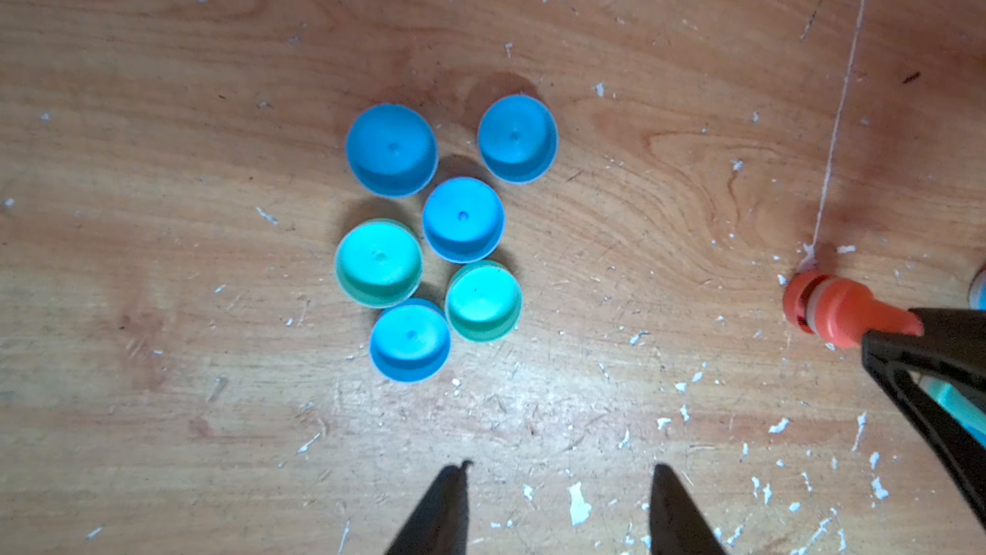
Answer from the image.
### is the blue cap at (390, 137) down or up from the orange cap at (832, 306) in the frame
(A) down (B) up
(B) up

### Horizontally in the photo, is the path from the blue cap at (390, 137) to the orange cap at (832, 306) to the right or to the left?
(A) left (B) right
(B) right

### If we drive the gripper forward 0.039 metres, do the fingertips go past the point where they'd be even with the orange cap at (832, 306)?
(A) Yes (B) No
(B) No

